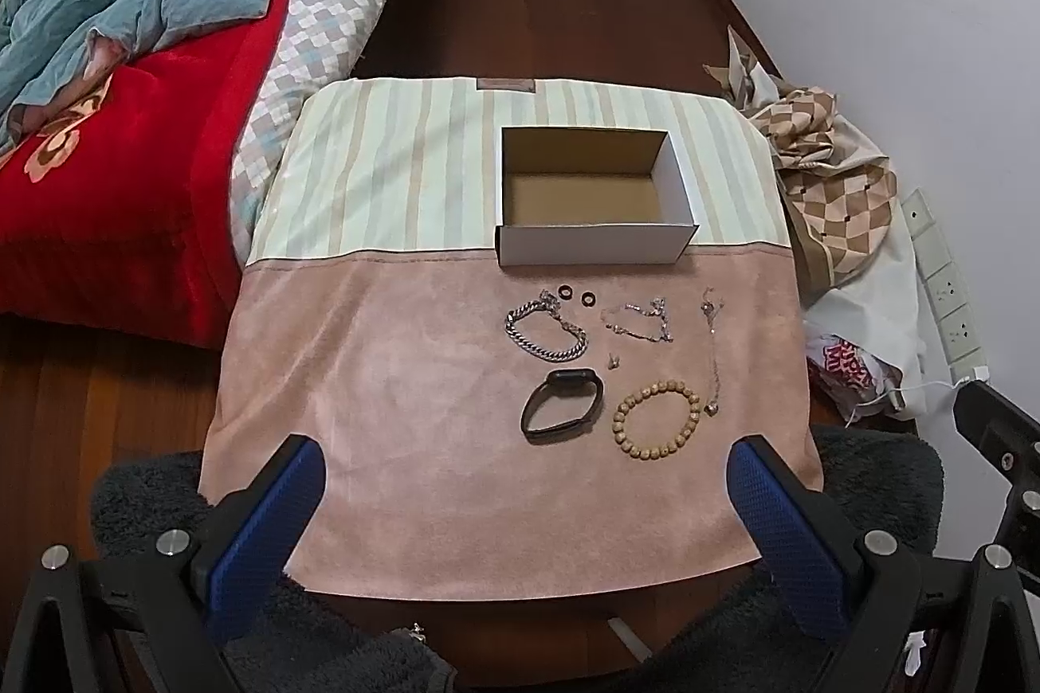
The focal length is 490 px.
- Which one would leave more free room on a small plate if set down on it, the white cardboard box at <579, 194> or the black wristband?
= the black wristband
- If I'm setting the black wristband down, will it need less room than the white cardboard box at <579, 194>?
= yes
